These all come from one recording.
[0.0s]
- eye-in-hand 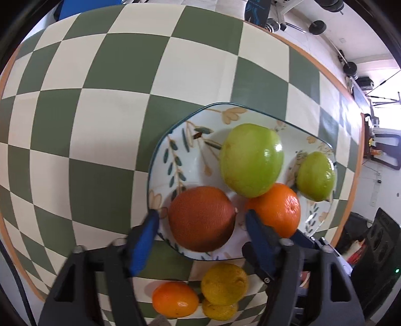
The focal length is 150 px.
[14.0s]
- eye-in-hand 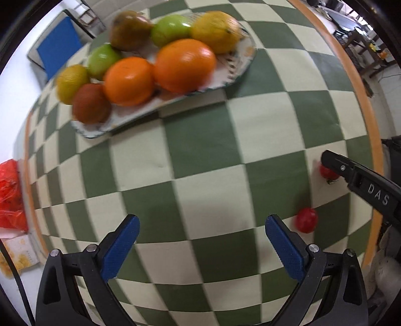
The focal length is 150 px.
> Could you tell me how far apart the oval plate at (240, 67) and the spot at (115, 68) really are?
Just about 0.137 metres.
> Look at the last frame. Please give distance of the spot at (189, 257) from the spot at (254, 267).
~0.086 metres
